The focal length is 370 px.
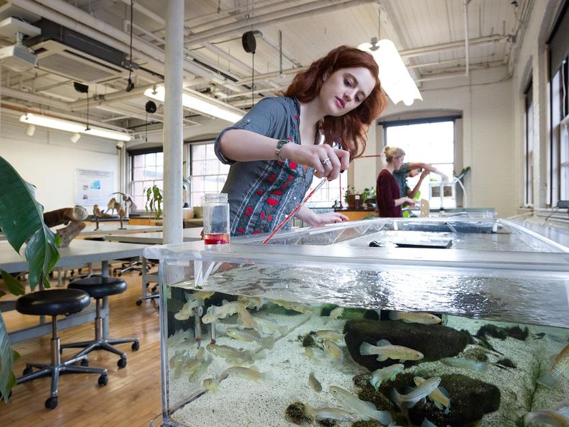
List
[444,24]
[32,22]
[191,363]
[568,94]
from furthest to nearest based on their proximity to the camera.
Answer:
[444,24] → [32,22] → [568,94] → [191,363]

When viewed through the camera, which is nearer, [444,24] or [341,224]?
[341,224]

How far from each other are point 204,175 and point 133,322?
7.08 meters

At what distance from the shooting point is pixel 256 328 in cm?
69

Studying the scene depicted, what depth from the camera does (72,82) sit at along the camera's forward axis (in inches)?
285

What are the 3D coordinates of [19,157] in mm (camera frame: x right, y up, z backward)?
(-6499, 1386, -9226)

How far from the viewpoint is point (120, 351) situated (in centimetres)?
252

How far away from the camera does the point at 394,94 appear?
3099mm

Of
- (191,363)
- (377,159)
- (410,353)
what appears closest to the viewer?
(410,353)

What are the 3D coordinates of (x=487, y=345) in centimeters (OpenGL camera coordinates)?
(33, -21, -58)

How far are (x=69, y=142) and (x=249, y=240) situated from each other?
1121cm

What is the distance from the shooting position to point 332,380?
1.99ft

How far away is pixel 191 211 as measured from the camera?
8.09 meters

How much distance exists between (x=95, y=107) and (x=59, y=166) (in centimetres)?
340

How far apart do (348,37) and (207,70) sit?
2.21 m

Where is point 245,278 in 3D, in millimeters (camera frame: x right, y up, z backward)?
(-74, -125, -712)

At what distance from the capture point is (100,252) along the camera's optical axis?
101 inches

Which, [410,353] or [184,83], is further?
[184,83]

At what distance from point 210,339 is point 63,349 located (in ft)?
8.76

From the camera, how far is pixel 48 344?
295 cm

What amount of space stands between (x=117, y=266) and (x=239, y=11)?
16.0 feet

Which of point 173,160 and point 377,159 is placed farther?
point 377,159

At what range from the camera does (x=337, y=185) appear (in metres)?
8.52
